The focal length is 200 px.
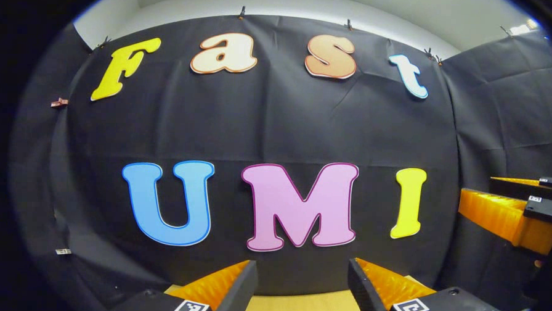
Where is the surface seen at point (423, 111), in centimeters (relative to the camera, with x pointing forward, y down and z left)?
(66.9, -23.7, -62.1)

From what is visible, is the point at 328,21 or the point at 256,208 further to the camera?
the point at 328,21

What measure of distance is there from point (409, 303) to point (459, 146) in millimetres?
1032

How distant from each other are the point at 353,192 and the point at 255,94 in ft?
1.549

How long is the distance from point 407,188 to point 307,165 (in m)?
0.398

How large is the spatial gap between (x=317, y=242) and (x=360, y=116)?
49.8 centimetres

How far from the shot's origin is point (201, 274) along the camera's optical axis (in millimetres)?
560

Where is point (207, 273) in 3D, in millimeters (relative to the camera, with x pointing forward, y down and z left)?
(560, 459, 266)

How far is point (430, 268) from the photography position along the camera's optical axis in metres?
0.586

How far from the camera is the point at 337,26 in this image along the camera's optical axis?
2.333 ft

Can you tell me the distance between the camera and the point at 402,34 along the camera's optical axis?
854 millimetres

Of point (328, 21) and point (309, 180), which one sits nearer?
point (309, 180)

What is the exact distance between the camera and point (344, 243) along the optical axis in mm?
567

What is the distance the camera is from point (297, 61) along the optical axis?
645 mm

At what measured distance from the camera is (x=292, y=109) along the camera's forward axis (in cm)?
60.6

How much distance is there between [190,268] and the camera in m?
0.562

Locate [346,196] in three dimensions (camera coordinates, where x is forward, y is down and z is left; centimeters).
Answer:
(57.4, 14.2, -21.4)

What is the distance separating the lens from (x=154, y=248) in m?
0.551

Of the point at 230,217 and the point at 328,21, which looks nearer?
the point at 230,217

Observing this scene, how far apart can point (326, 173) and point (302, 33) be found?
65.4cm

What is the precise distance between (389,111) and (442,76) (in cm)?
59.3
